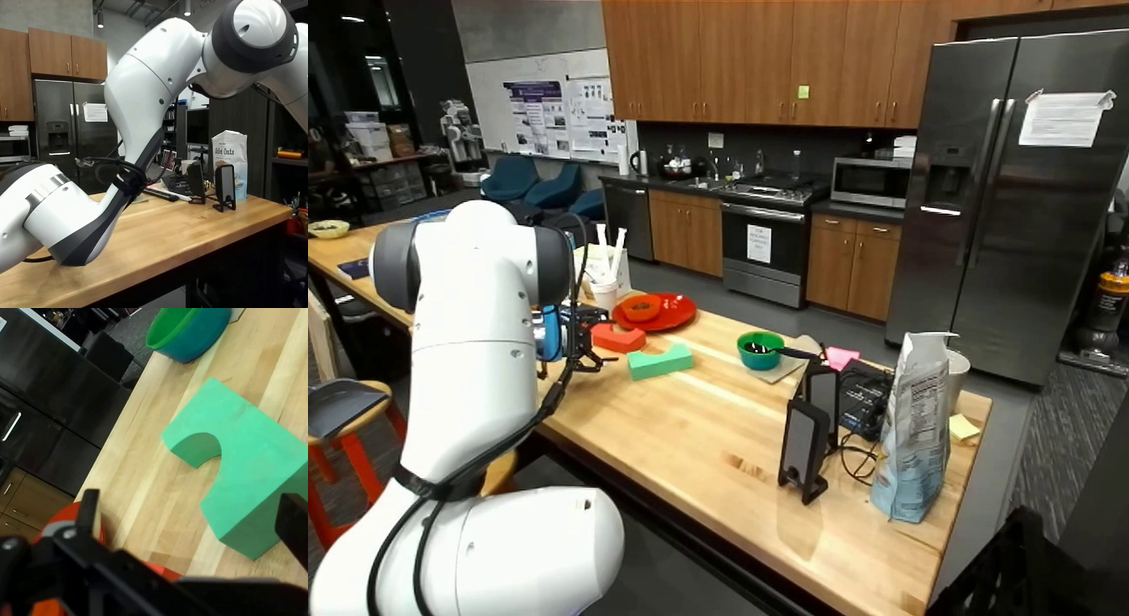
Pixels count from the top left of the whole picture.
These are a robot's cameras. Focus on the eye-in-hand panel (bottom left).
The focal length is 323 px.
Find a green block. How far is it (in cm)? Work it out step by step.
Pixel: (258, 458)
Edge pixels: (204, 516), (282, 426)
Apparent size = sqrt((282 - 204)^2 + (516 - 426)^2) = 119 px
Actual size ≈ 7.6 cm
Distance = focal length * actual size / apparent size = 323 * 7.6 / 119 = 20.6 cm
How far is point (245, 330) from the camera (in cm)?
37.1
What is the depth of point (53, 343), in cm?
199.2
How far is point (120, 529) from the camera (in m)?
0.372
